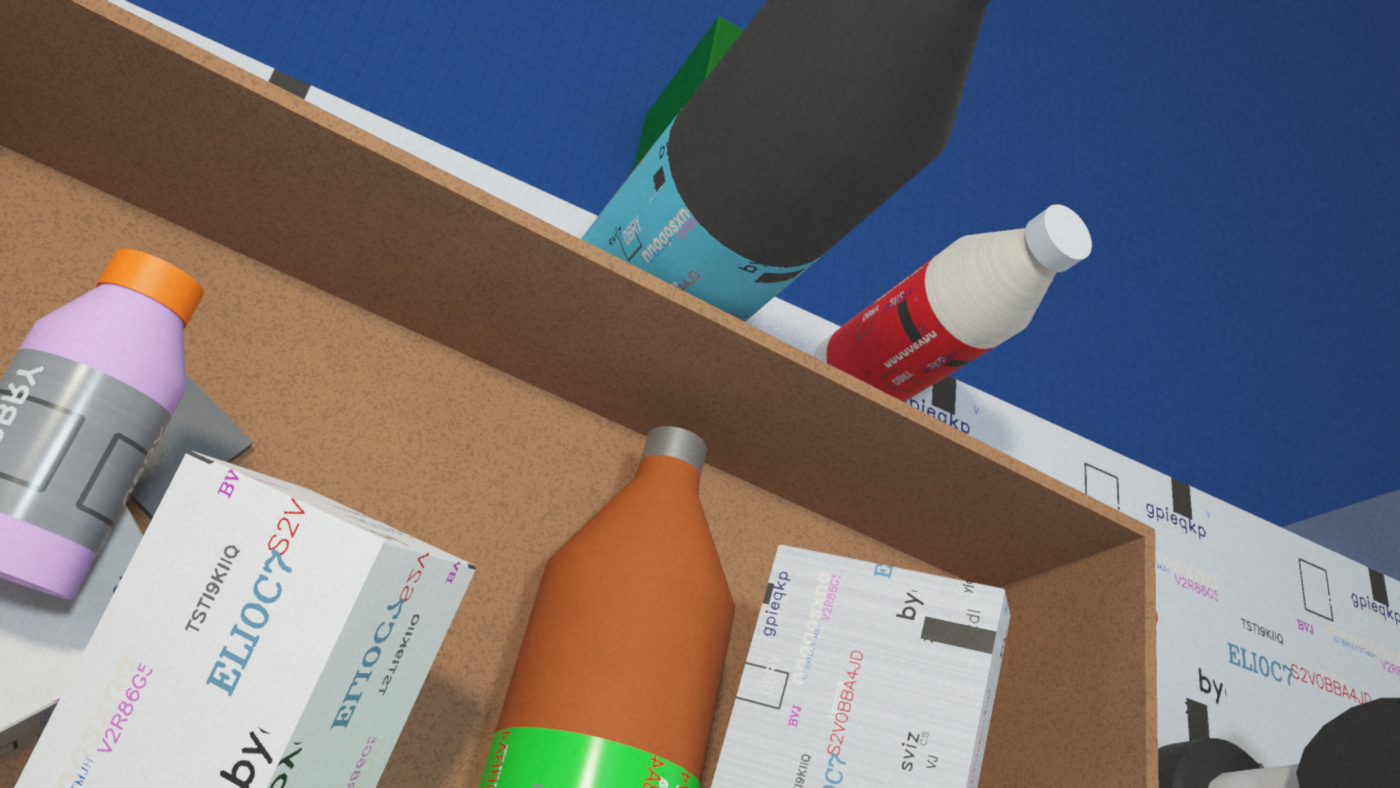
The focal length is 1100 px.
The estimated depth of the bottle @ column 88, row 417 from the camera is 33 cm.
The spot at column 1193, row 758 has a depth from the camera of 64 cm.
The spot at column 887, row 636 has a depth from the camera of 44 cm.
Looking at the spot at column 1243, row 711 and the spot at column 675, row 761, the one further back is the spot at column 1243, row 711.
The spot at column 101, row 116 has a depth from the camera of 45 cm.
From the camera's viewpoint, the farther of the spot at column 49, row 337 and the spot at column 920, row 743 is the spot at column 920, row 743.
